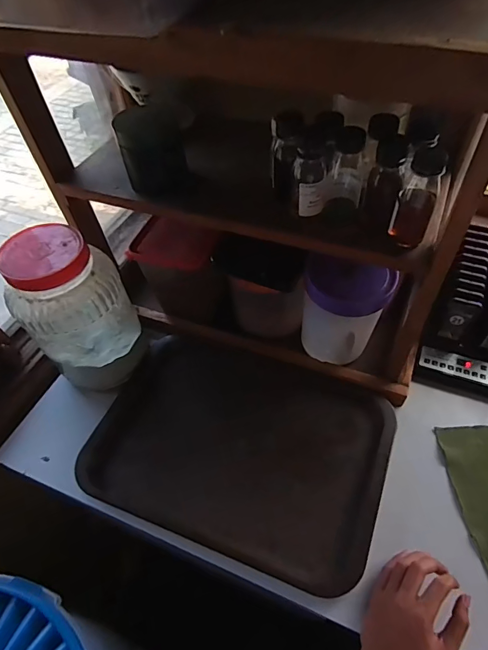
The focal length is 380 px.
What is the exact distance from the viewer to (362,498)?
50.2cm

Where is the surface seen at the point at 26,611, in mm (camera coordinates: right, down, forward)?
(-242, 320, 407)

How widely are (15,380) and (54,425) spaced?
11.1cm

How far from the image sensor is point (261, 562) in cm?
45.3

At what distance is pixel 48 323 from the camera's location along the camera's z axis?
21.00 inches

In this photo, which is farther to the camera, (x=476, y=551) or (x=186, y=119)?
(x=186, y=119)

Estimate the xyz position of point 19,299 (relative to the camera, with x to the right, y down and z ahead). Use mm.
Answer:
(-292, -29, 527)

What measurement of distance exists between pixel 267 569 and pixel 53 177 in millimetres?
606

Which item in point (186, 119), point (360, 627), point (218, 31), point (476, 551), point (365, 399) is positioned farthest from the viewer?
point (186, 119)

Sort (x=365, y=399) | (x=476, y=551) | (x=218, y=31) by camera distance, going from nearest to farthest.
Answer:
1. (x=218, y=31)
2. (x=476, y=551)
3. (x=365, y=399)

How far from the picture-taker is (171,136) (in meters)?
0.52

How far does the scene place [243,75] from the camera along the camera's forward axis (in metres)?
0.35

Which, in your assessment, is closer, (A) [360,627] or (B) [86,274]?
(A) [360,627]

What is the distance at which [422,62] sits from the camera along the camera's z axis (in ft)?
0.99

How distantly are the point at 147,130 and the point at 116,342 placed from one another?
31.2 cm

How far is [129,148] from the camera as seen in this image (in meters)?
0.51

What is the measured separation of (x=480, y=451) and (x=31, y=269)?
657mm

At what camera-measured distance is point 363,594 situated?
423 millimetres

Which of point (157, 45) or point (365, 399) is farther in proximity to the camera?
point (365, 399)

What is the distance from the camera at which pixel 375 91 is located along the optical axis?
340mm

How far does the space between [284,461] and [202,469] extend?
118mm

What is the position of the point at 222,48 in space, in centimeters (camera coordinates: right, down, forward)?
(-1.6, -22.0, 34.1)

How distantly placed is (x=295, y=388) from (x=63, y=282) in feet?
1.17
